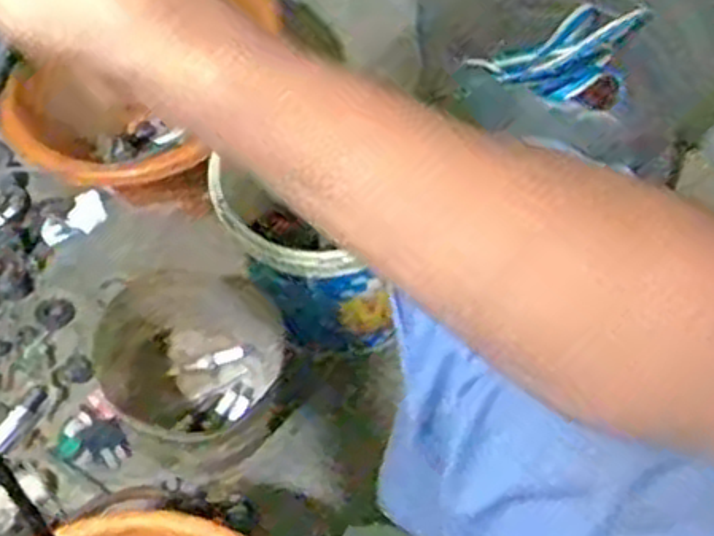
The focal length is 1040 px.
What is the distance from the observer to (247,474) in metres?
0.895

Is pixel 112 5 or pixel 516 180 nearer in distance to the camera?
pixel 112 5

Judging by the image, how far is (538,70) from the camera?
976mm

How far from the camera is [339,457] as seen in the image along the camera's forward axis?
0.908m

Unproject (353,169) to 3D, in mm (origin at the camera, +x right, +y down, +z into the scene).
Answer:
(-1, -34, 358)

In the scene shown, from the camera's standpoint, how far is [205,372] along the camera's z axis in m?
0.943

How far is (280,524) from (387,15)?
2.433ft

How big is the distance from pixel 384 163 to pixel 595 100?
64.8cm

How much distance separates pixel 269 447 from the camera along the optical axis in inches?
35.40

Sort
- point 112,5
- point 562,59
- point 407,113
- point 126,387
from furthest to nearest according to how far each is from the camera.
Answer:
point 562,59 → point 126,387 → point 407,113 → point 112,5

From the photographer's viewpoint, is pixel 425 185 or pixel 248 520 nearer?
pixel 425 185

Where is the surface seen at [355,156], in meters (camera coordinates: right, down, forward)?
(0.000, -0.038, 0.358)

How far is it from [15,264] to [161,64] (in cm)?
72.8

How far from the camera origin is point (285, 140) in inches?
13.80

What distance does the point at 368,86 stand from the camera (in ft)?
1.169

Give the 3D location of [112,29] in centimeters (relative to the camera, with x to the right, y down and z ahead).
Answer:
(-7.5, -7.4, 32.6)

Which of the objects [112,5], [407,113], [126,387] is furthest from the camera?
[126,387]

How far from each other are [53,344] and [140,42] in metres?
0.706

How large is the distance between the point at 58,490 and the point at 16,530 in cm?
5.0

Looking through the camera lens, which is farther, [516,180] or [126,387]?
[126,387]

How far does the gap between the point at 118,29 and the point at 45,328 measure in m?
0.712

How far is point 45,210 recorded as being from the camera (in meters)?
1.058

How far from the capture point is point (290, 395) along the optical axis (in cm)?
90.2
